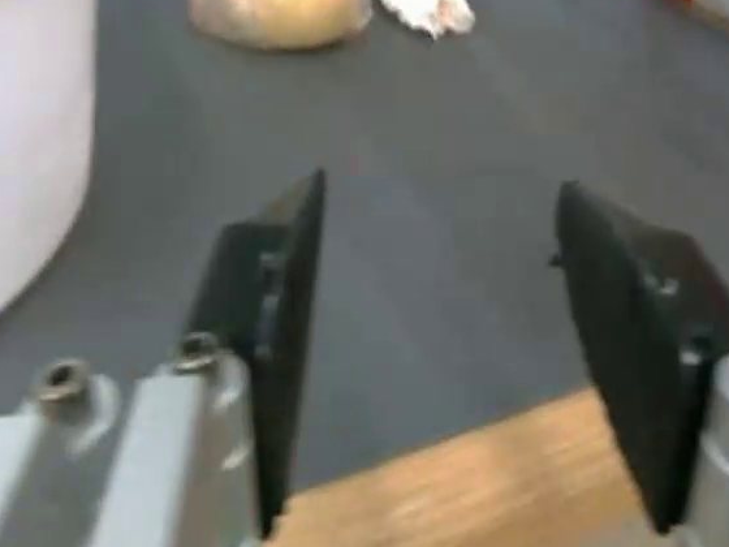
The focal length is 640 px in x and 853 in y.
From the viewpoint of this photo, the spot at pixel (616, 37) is 41.1 centimeters away.
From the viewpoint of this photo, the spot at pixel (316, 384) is 19.5 centimeters away.
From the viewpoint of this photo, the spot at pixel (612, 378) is 10.5 centimeters away.
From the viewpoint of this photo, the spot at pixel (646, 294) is 9.0 centimeters away.
